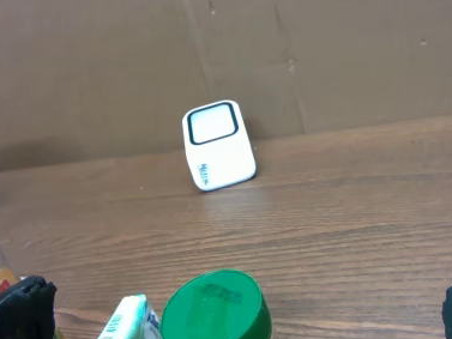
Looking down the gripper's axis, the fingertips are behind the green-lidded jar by 3.3 in.
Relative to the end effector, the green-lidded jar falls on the left.
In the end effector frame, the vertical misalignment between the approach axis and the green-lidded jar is 4.4 in down.
